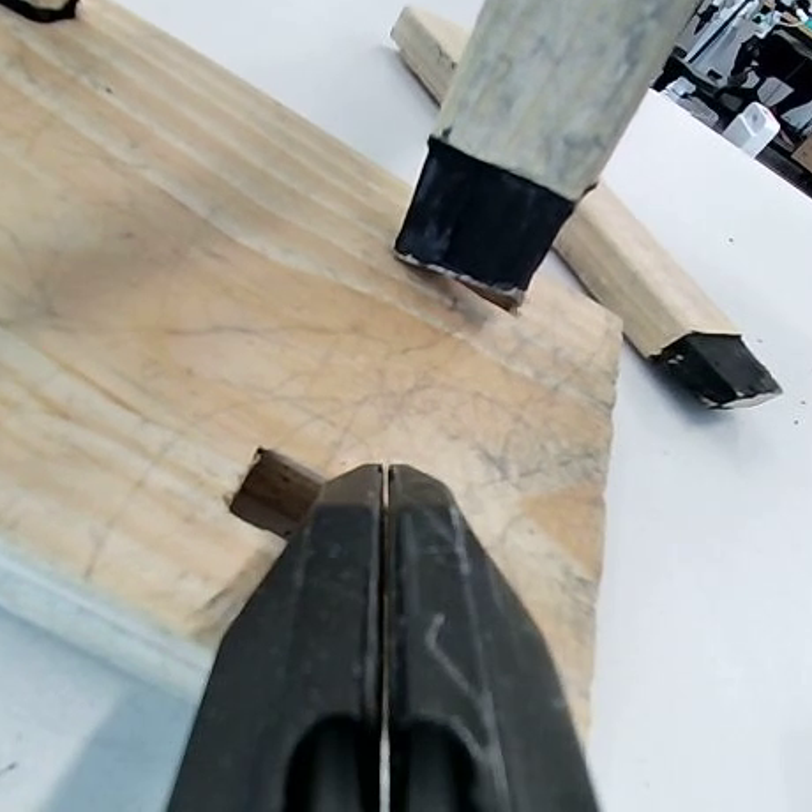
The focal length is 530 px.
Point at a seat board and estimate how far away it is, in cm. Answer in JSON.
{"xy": [106, 265], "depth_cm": 10.7}
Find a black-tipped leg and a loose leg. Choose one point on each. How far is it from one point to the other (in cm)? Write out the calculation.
Black-tipped leg: pixel (528, 122), depth ≈ 13.7 cm
Loose leg: pixel (654, 290), depth ≈ 21.1 cm
Difference across the image ≈ 7.5 cm
Depth difference = 21.1 - 13.7 = 7.4 cm
Total distance = √(difference across the image² + depth difference²) = √(7.5² + 7.4²) = 10.5 cm
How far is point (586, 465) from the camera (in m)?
0.129
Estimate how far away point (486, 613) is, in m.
0.062
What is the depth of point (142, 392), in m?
0.093
